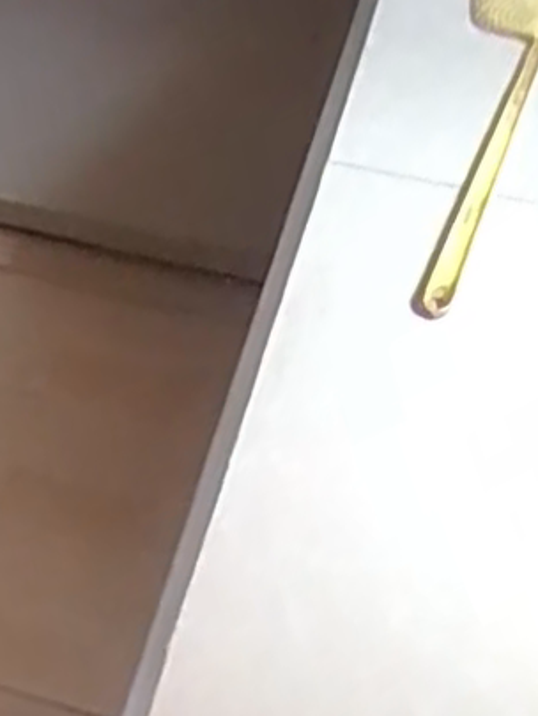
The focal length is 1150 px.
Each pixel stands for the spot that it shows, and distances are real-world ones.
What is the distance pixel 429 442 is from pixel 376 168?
8.54 inches

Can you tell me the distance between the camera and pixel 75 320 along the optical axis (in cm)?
162.3

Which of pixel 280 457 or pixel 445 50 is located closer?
pixel 280 457

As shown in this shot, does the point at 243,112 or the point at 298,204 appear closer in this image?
the point at 298,204

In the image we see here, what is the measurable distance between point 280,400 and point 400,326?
0.095 metres

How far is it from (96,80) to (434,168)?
25.98 inches

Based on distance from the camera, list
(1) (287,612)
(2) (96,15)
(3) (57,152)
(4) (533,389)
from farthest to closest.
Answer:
(3) (57,152) > (2) (96,15) > (4) (533,389) > (1) (287,612)

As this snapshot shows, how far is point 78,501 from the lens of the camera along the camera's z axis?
1488mm

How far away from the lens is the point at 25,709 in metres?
1.271

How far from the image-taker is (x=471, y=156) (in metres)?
0.834

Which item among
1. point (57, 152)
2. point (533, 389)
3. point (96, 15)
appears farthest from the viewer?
point (57, 152)

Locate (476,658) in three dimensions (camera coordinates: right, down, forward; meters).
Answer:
(0.116, 0.168, 0.640)

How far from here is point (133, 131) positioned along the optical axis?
1461 millimetres

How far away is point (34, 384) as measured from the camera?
1.583 meters

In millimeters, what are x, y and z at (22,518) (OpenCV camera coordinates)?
(-322, 210, 1471)

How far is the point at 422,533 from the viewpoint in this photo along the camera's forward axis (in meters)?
0.680

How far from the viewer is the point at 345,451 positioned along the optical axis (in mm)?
701

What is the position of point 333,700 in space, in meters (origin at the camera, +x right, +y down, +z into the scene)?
(0.036, 0.189, 0.622)

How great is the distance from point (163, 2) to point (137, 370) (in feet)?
1.698

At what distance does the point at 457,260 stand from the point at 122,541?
0.773m

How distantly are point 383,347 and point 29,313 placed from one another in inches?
38.29

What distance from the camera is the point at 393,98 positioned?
86.1 centimetres

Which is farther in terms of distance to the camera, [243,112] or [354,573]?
[243,112]
